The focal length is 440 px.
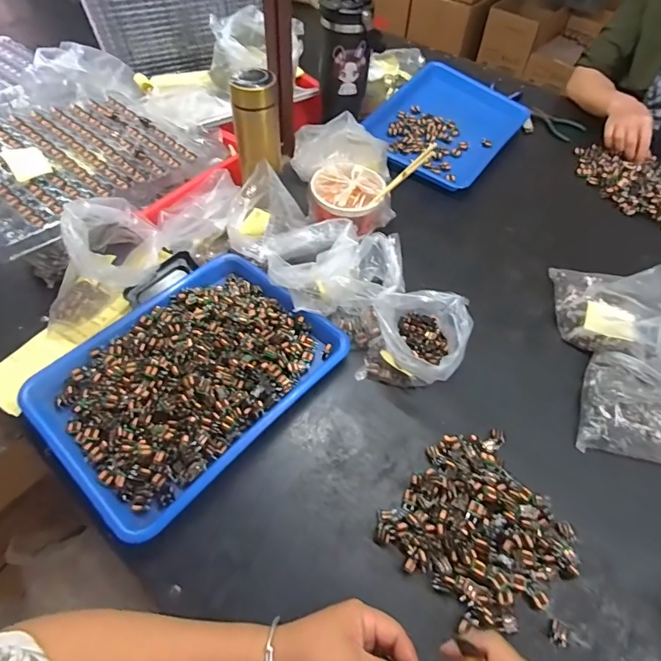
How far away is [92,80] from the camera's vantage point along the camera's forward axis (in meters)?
0.74

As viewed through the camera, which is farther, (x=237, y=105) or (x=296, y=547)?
(x=237, y=105)

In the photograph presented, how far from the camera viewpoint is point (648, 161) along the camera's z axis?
807 mm

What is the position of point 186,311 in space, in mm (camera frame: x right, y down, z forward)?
(-195, -27, 598)

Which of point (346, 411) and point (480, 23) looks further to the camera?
point (480, 23)

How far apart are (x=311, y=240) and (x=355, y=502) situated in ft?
1.17

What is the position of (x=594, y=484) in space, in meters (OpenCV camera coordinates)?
(0.296, 0.173, 0.507)

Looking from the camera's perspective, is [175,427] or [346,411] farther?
[346,411]

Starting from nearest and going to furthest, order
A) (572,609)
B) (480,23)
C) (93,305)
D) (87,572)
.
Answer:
(572,609)
(93,305)
(87,572)
(480,23)

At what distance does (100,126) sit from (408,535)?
71.7 centimetres

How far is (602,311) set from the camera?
59.7cm

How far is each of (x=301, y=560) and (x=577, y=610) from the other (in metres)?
0.27

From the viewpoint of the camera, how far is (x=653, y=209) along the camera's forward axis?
2.481 ft

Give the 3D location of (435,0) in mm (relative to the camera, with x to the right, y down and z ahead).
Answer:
(478, -1514, 1971)

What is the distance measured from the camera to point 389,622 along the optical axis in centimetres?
37.7

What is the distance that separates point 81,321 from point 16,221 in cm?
14.5

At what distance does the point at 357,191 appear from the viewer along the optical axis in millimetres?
664

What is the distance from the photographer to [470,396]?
0.57 m

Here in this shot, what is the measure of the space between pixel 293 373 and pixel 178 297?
193 millimetres

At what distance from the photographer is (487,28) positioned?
1970mm

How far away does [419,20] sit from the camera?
2058 mm

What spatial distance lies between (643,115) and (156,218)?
2.832ft

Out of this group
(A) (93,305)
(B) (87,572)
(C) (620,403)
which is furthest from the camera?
(B) (87,572)
